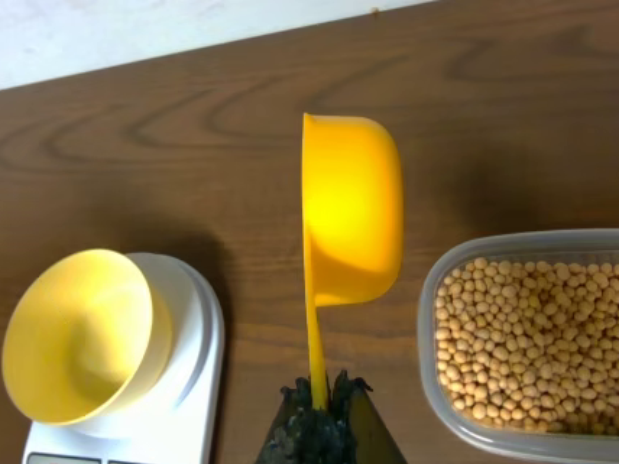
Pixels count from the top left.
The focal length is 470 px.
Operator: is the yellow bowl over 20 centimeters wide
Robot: Nope.
